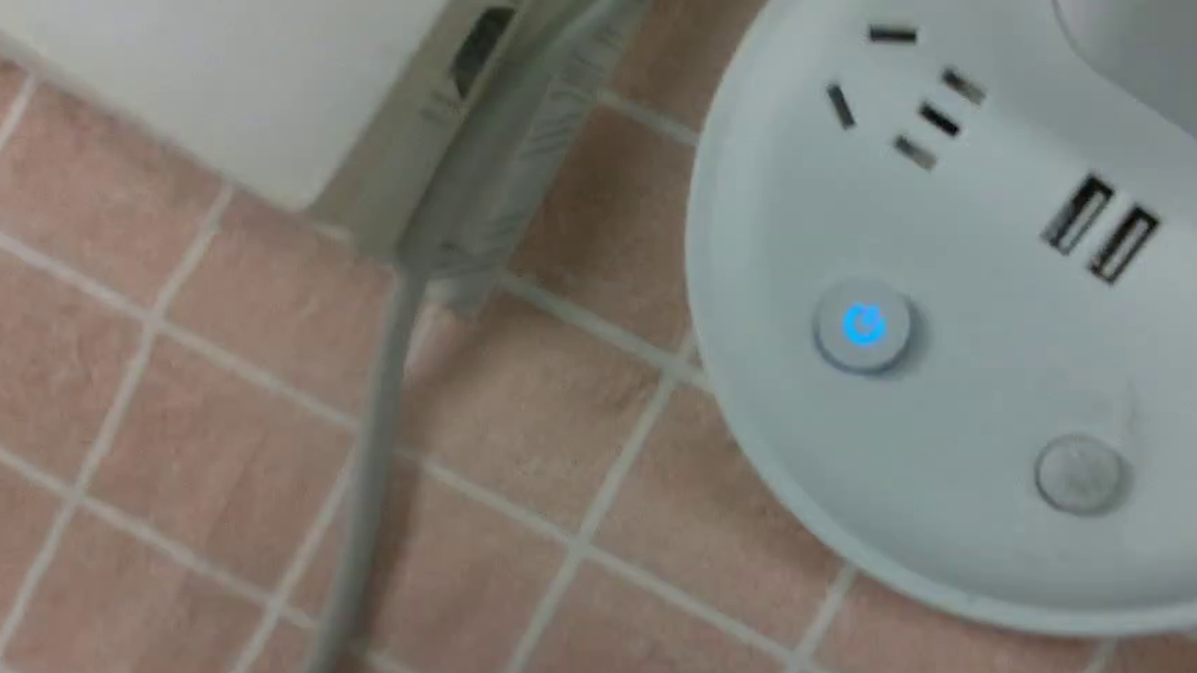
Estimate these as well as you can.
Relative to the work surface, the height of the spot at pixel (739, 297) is 2.8 cm.
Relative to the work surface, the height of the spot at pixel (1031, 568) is 2.9 cm.
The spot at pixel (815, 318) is 3.0 cm above the work surface.
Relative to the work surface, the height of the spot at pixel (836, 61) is 3.0 cm.
